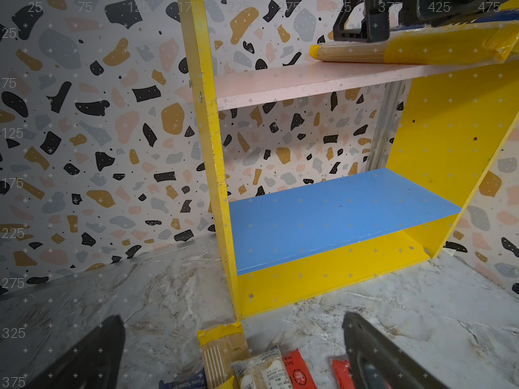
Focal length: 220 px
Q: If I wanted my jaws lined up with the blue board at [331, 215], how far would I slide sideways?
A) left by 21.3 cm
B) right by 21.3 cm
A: B
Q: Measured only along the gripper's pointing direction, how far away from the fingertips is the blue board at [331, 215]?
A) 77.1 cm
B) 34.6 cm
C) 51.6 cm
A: B
